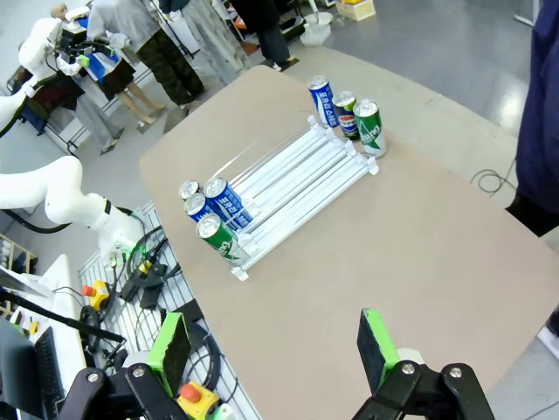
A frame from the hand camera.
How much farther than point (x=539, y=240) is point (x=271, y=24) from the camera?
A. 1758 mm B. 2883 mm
A.

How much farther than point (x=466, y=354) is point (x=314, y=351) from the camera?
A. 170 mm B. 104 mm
B.

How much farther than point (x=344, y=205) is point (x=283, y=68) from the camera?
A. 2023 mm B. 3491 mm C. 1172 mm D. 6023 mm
A.

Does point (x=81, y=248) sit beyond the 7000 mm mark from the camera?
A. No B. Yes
A.

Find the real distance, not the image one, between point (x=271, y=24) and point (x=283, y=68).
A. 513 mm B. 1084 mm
A.

